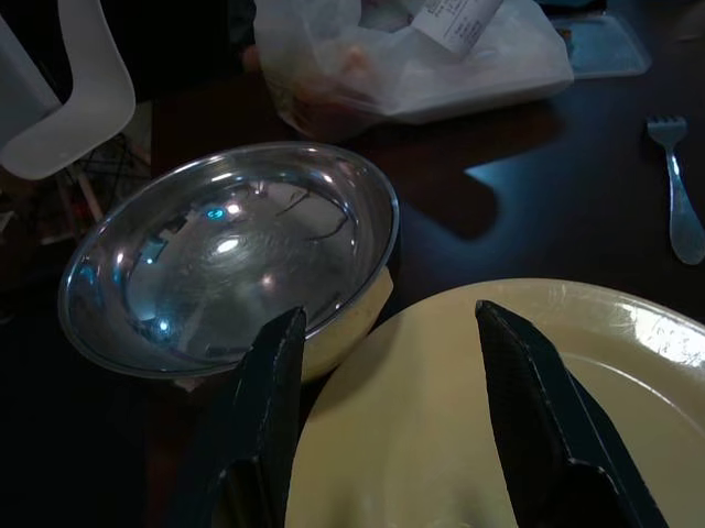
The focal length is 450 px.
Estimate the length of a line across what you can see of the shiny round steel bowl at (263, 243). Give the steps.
Real span: about 16.6 cm
Endpoints: (63, 324), (394, 191)
Apparent span = sqrt((394 - 63)^2 + (324 - 191)^2) = 357 px
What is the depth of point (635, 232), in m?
0.279
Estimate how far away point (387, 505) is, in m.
0.182
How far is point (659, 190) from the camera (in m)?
0.302
